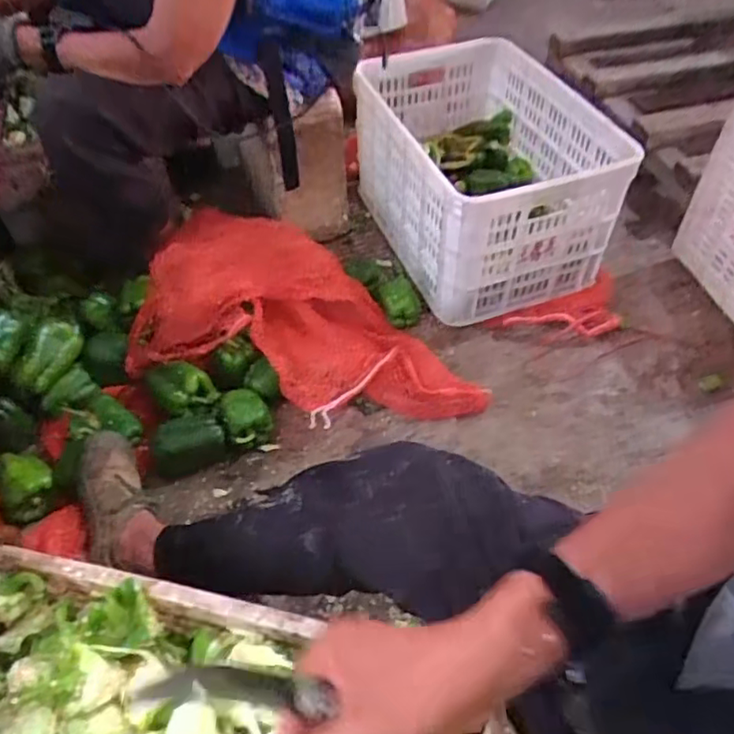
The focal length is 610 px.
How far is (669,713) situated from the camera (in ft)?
1.374

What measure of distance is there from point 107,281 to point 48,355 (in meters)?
0.322

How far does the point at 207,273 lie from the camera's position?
3.442 feet

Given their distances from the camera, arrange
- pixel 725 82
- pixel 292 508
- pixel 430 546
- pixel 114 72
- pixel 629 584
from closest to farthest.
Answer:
pixel 629 584, pixel 430 546, pixel 292 508, pixel 114 72, pixel 725 82

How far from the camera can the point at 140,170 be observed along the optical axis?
99.7cm

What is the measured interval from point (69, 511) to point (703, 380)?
1.010 meters

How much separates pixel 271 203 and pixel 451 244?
46.7 centimetres

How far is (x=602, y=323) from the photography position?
1.087m

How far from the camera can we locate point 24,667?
20.63 inches

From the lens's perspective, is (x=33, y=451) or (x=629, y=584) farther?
(x=33, y=451)

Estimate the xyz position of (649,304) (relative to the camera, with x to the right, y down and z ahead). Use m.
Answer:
(0.532, -0.118, 1.142)

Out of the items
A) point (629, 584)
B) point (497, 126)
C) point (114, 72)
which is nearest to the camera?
point (629, 584)

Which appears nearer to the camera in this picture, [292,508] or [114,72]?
[292,508]

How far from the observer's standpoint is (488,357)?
3.519 ft

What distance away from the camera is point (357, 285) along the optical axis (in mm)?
1111

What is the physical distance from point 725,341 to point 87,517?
106.6 centimetres

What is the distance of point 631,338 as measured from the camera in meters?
1.086

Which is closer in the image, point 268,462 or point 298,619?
point 298,619

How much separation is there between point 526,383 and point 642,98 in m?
0.841

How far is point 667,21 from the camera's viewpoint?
1569 mm

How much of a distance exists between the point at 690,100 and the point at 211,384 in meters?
1.244

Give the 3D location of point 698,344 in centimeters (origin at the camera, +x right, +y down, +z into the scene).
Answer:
(58.6, -4.0, 107.3)

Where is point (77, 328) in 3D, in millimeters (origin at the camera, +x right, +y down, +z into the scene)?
(-496, -66, 1041)
